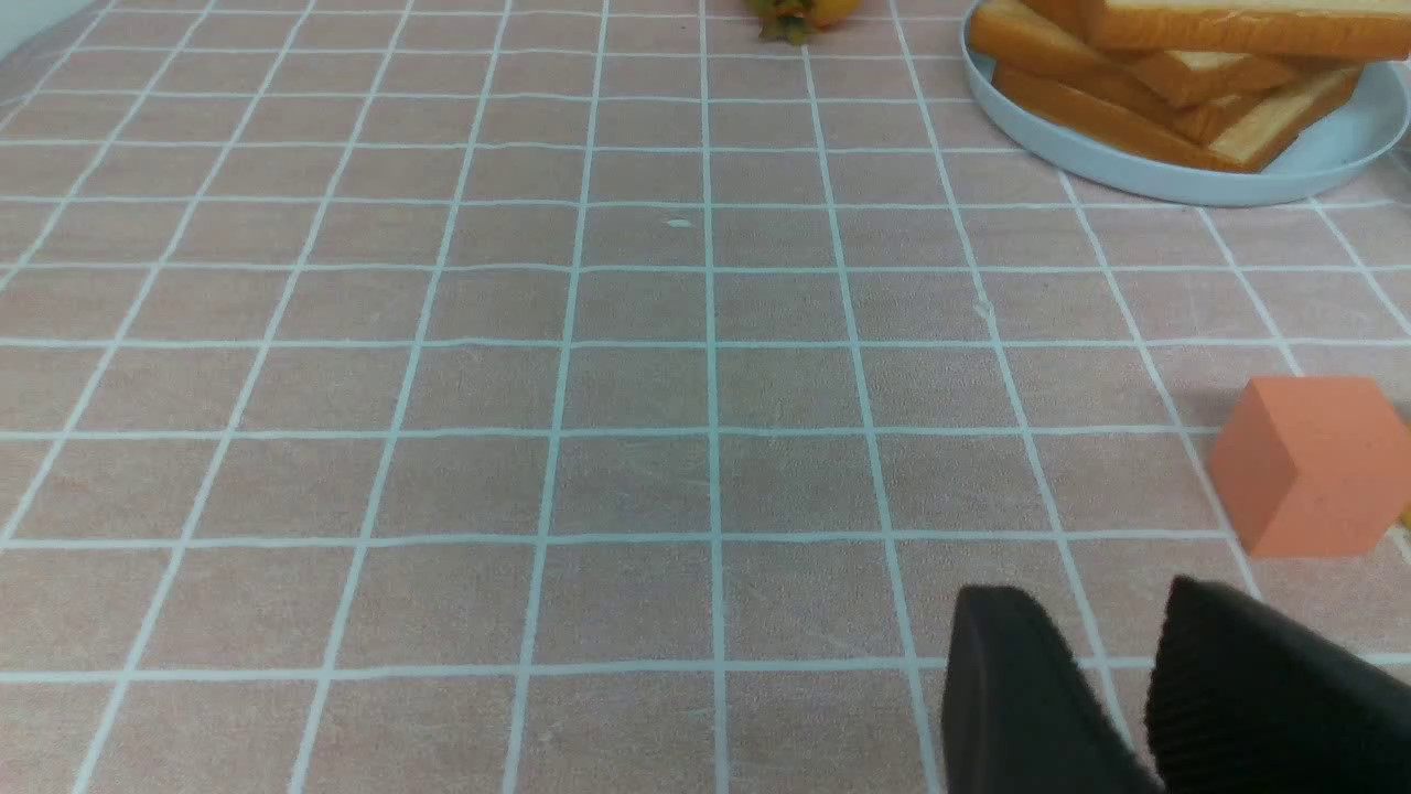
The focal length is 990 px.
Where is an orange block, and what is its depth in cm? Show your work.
Pixel: (1312, 463)
Edge pixels: (1309, 376), (1309, 557)
Size in the image = 557 − 376 = 181 px
Real size ≈ 5.2 cm
Depth = focal length × real size ÷ size in the image = 990 × 5.2 ÷ 181 = 28.4 cm
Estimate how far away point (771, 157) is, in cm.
48.1
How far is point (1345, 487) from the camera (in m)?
0.269
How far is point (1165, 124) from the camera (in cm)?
41.5
